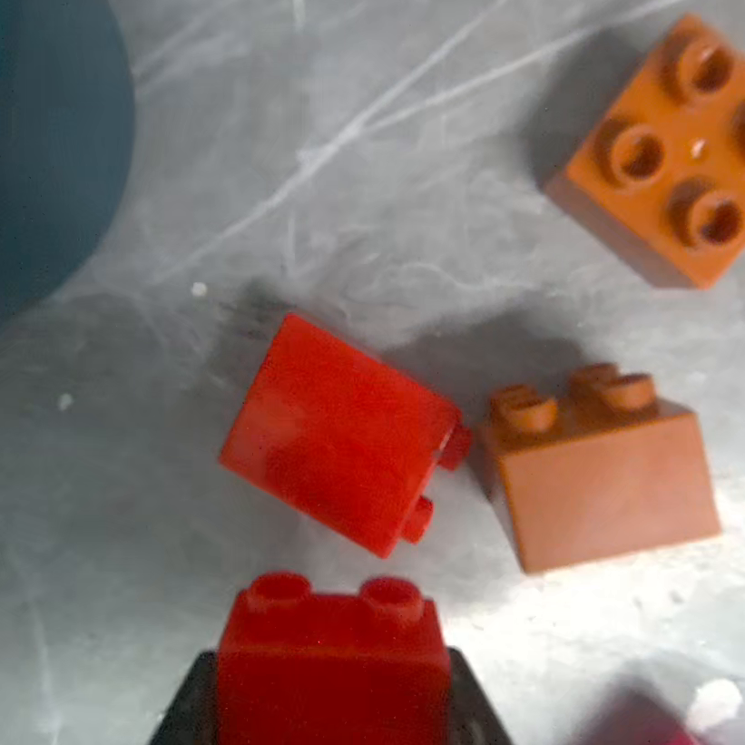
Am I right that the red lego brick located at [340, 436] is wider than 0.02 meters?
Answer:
yes
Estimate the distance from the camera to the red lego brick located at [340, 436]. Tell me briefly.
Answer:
0.116 meters from the camera.
